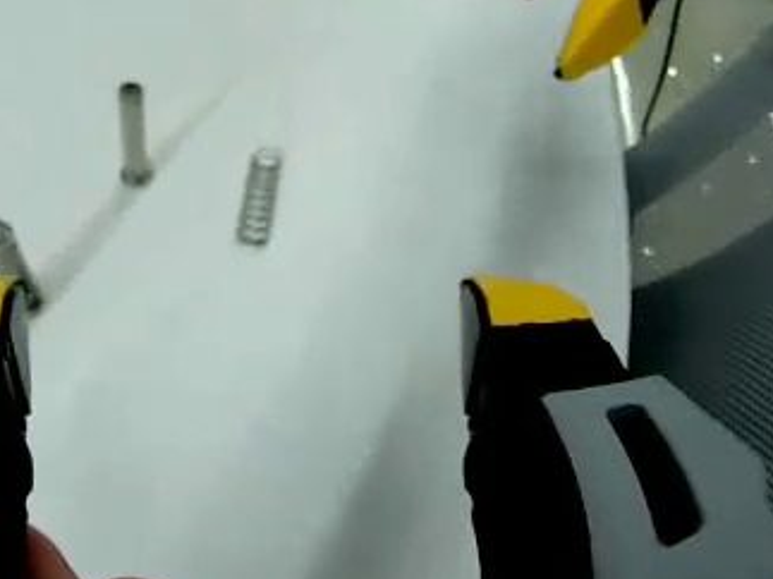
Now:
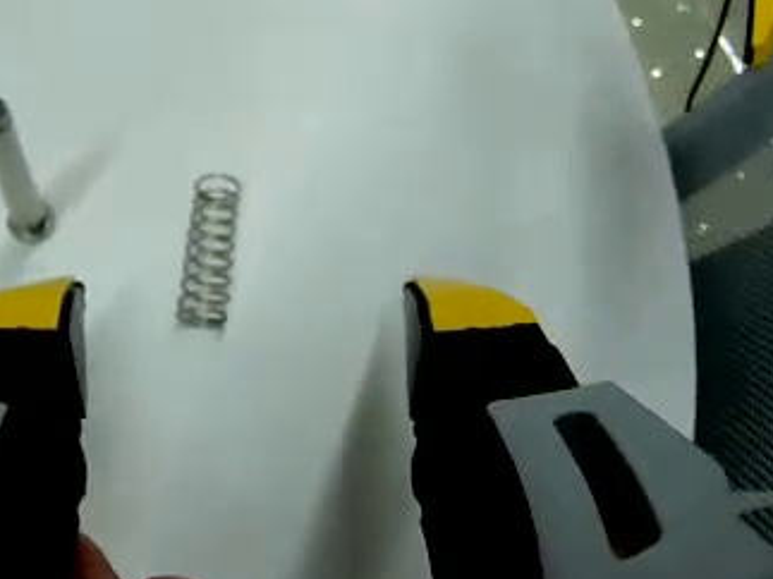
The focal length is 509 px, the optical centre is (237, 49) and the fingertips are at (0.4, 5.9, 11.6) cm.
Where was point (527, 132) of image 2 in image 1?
[501, 139]
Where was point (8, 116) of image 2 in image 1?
[141, 94]
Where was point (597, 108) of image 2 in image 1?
[565, 126]
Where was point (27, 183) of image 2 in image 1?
[142, 143]
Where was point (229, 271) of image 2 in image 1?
[270, 221]
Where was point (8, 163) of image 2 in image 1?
[134, 128]
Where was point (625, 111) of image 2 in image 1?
[591, 129]
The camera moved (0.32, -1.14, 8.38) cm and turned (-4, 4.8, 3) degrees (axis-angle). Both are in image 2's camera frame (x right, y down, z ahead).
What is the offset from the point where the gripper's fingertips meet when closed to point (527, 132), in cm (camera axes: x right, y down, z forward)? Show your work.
In image 1: (501, 139)
Lens distortion: noticeable, but triangulation still works here
Without the rotation = (501, 139) rotated by (4, -4.8, -3) degrees = (450, 88)
Parallax in x = 450 − 527 = -77 px
Pixels from centre = 450 − 237 = 213 px
Depth = (focal length × move right − pixels from centre × move ahead) ÷ parallax = (509 × 0.32 − 213 × 8.38) ÷ (-77) = (162.88 − 1784.94) ÷ (-77) = -1622.06 ÷ (-77) = 21.1 cm
Right of the camera ≈ 13.8 cm
Down from the camera ≈ 4.0 cm
Offset = (right, down, depth) − fingertips = (13.8, 4.0, 21.1) − (0.4, 5.9, 11.6) = (13.4, -1.9, 9.5) cm
Between the fingers? no
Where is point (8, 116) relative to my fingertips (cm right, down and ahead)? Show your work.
In image 1: (141, 94)
Lens distortion: too large to triangulate
Depth ≈ 12.2 cm
Right of the camera ≈ -6.0 cm
Down from the camera ≈ 1.7 cm
Offset = (right, down, depth) − fingertips = (-6.0, 1.7, 12.2) − (0.4, 5.9, 11.6) = (-6.4, -4.2, 0.6) cm
Between the fingers? no
